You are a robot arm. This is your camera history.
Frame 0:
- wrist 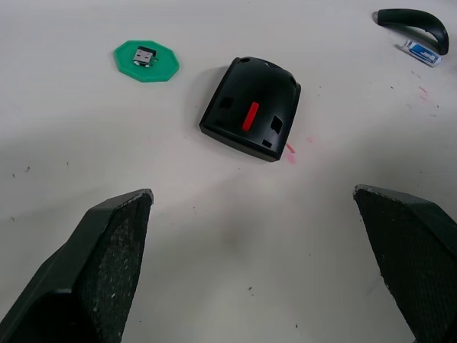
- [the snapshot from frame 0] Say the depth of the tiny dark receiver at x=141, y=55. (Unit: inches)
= 7.9
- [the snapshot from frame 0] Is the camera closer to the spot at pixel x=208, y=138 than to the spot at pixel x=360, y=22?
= Yes.
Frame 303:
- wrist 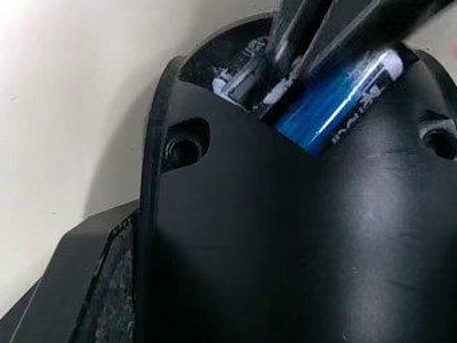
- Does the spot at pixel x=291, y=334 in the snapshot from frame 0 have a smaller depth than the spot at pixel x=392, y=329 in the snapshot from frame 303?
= No.
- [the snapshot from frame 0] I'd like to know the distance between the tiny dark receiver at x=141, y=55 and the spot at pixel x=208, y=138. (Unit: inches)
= 2.9
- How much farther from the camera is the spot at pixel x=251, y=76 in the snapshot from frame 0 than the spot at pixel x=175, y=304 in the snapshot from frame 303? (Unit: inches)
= 4.7
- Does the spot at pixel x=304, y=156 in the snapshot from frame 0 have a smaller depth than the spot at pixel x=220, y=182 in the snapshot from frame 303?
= No.
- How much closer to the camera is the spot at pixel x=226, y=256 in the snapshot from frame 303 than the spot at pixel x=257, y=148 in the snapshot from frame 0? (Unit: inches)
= 4.0
